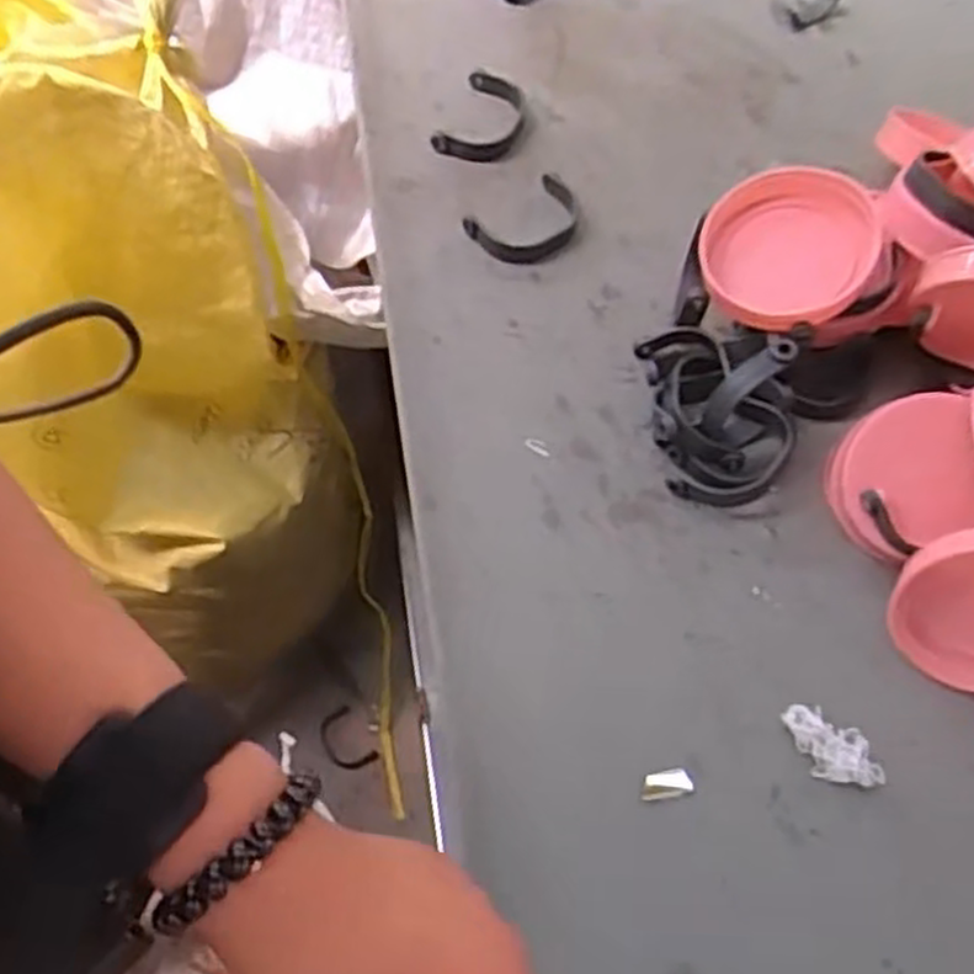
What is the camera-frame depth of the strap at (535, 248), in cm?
67.3
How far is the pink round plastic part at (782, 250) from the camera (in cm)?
58.9
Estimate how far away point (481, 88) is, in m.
0.711
